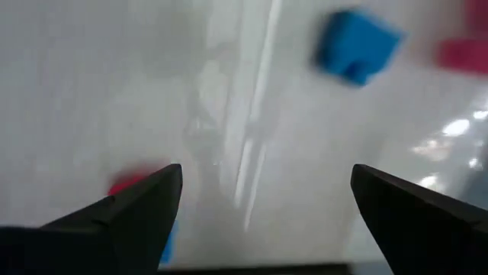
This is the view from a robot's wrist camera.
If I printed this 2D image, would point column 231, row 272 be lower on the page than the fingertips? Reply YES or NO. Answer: YES.
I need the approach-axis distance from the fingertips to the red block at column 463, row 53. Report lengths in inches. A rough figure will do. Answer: Approximately 7 inches.
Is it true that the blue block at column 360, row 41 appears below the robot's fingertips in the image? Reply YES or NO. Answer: NO.
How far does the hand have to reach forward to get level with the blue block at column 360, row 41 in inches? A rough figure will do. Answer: 6 inches or so.
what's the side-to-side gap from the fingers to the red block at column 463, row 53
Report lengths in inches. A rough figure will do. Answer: Looks like 9 inches to the right.
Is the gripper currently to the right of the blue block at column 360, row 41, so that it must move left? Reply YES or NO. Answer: NO.
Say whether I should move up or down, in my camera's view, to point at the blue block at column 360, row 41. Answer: Move up in the image.
